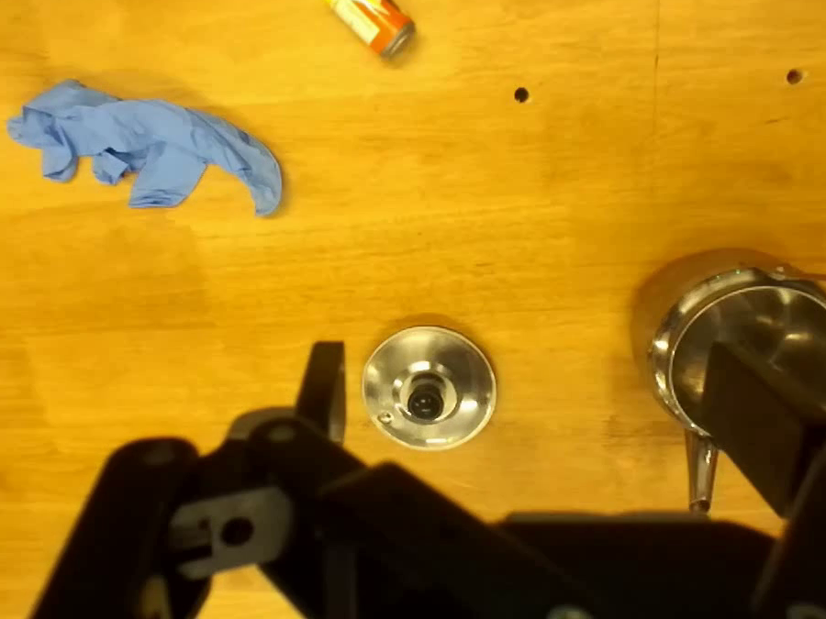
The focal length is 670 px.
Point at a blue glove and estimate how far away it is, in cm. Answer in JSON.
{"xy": [155, 142], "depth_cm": 43.8}
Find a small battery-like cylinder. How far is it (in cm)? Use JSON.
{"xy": [366, 9], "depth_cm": 38.4}
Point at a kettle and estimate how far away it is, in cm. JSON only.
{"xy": [802, 335], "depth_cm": 37.2}
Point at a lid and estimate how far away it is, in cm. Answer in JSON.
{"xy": [429, 389], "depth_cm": 45.5}
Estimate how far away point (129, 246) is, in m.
0.472
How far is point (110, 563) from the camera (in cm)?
8.5
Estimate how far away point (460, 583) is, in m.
0.074
